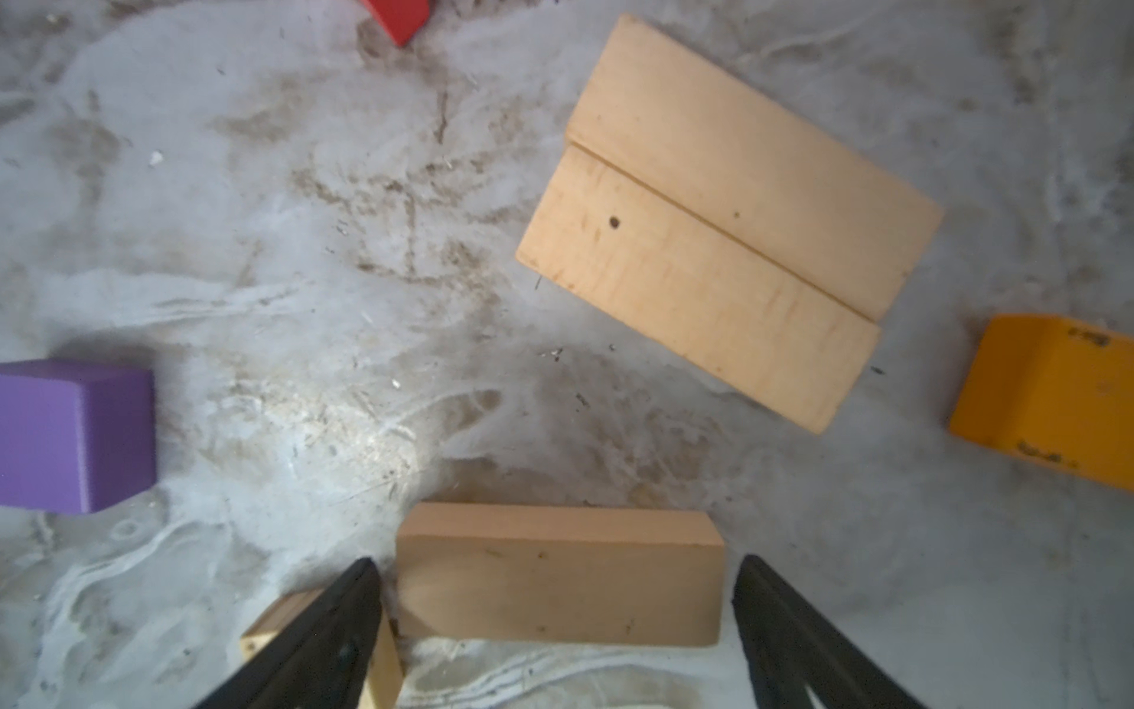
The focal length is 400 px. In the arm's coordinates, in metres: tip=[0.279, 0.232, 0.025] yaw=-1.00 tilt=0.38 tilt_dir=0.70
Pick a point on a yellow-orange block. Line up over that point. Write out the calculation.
Yellow-orange block: pixel (1029, 370)
Where the gripper would land: (554, 578)
Error right in the image ~ 0.101 m
Error up in the image ~ 0.047 m
Image right, in the arm's axes = (cos(yaw), sin(yaw)) = (cos(-1.00), sin(-1.00)) = (0.540, -0.841)
Image up, in the arm's axes = (-sin(yaw), cos(yaw)) = (0.841, 0.540)
Move = error right * image right + error up * image up = 0.101 * (0.540, -0.841) + 0.047 * (0.841, 0.540) = (0.094, -0.060) m
Goal = tip + move = (0.279, 0.232) + (0.094, -0.060) = (0.373, 0.172) m
Length of the move = sqrt(0.094**2 + (-0.060)**2) = 0.112 m
Lined up before moving (within 0.02 m)? 0.112 >= 0.02, so no
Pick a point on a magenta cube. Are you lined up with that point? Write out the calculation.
Magenta cube: pixel (96, 424)
Where the gripper would land: (554, 578)
Error right in the image ~ -0.105 m
Error up in the image ~ 0.035 m
Image right, in the arm's axes = (cos(yaw), sin(yaw)) = (cos(-1.00), sin(-1.00)) = (0.540, -0.841)
Image up, in the arm's axes = (-sin(yaw), cos(yaw)) = (0.841, 0.540)
Move = error right * image right + error up * image up = -0.105 * (0.540, -0.841) + 0.035 * (0.841, 0.540) = (-0.027, 0.107) m
Goal = tip + move = (0.279, 0.232) + (-0.027, 0.107) = (0.252, 0.339) m
Length of the move = sqrt((-0.027)**2 + 0.107**2) = 0.110 m
Lined up (within 0.02 m)? 0.110 >= 0.02, so no
